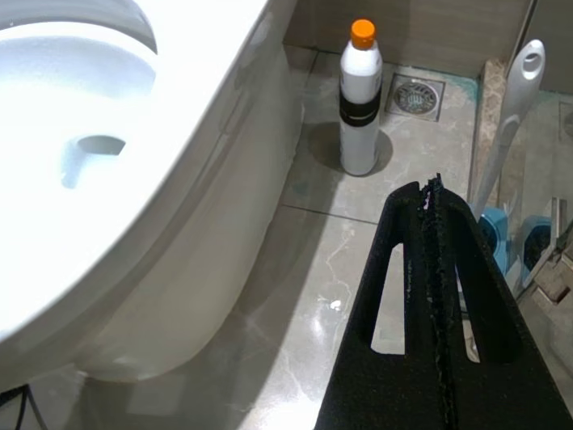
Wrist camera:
What's the difference between how far the floor drain at [416, 96] is and how far the cleaner at [360, 108] is from the camera?
Options: 28 cm | 19 cm
Answer: 19 cm
What's the depth of the metal hinge at [570, 286] in this frame?
Options: 88 cm | 42 cm | 185 cm
Answer: 42 cm
From the camera, how far is pixel [100, 121]?
Options: 144 cm | 66 cm
Answer: 66 cm
